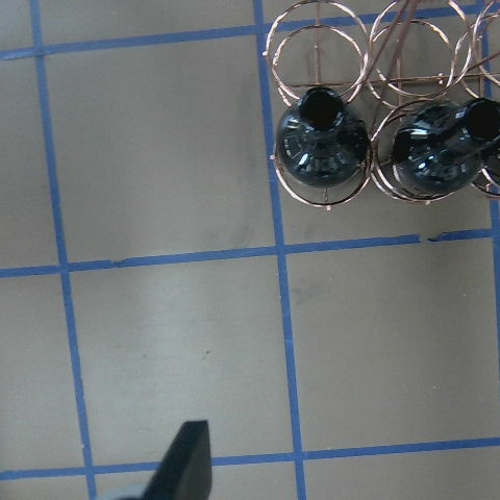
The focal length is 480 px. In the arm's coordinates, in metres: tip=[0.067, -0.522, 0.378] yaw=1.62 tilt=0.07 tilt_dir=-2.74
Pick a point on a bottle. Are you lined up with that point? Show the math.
Bottle: pixel (321, 135)
Spot straight below the gripper: (339, 294)
Error right in the picture: about -0.011 m
Error up in the picture: about 0.123 m
Picture right, in the arm's axes = (cos(yaw), sin(yaw)) = (cos(1.62), sin(1.62)) = (-0.049, 0.999)
Picture up, in the arm's axes = (-sin(yaw), cos(yaw)) = (-0.999, -0.049)
Move = error right * picture right + error up * picture up = -0.011 * (-0.049, 0.999) + 0.123 * (-0.999, -0.049) = (-0.122, -0.017) m
New position = tip + move = (0.067, -0.522) + (-0.122, -0.017) = (-0.055, -0.539) m
Length of the move = sqrt((-0.122)^2 + (-0.017)^2) = 0.123 m
Lined up (within 0.02 m)? 0.123 >= 0.02, so no
